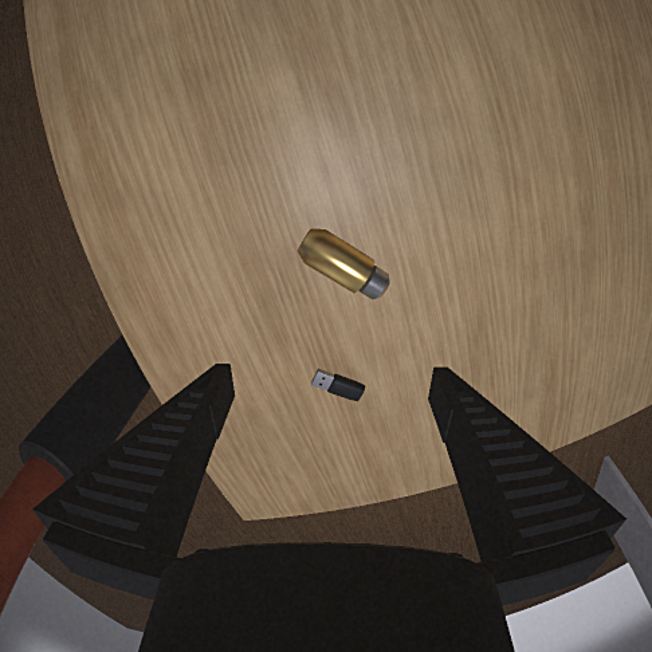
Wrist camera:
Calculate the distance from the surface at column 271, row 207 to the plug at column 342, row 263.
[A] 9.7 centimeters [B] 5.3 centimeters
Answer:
B
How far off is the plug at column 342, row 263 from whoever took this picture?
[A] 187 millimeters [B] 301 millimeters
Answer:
A
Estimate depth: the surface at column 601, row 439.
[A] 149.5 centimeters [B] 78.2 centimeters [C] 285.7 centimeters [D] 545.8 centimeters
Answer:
A
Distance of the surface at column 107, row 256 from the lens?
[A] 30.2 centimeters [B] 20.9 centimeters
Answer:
B
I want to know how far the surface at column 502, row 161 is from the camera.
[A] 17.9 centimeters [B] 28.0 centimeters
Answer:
A
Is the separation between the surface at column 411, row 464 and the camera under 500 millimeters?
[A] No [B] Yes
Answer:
B
